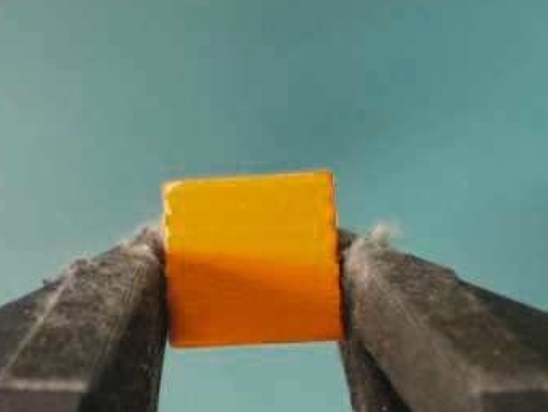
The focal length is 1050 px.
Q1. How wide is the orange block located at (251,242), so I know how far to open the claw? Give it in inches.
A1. It's about 0.8 inches across.

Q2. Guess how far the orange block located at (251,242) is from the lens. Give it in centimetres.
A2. It's about 13.2 centimetres away.

